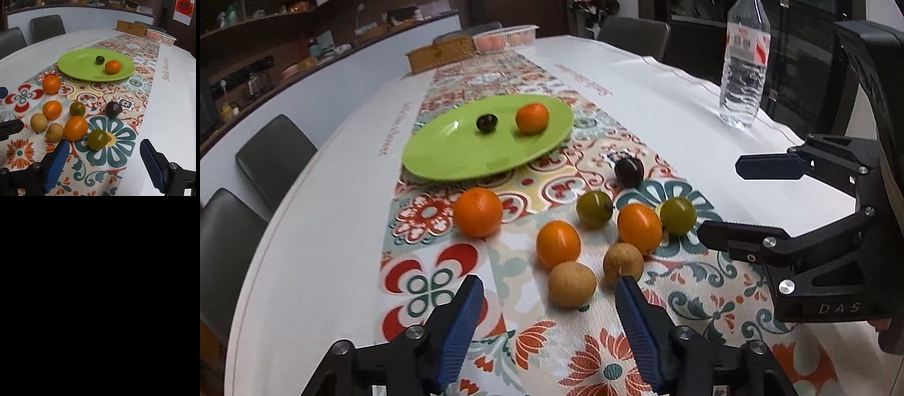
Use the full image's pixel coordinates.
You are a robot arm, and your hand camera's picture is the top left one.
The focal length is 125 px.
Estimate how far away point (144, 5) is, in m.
1.50
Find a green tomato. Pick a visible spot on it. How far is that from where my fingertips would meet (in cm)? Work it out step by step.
Where the fingertips would meet: at (105, 140), depth ≈ 12.9 cm
Green tomato: at (98, 139), depth ≈ 15.6 cm
Ahead = object depth − fingertip depth = 15.6 − 12.9 = 2.7 cm
Right of the fingertips ≈ -0.9 cm
Down from the fingertips ≈ 0.5 cm
Distance = √(ahead² + right² + down²) = √(2.7² + (-0.9)² + 0.5²) = 2.9 cm
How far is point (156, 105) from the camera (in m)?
0.25
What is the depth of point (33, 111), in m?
0.20
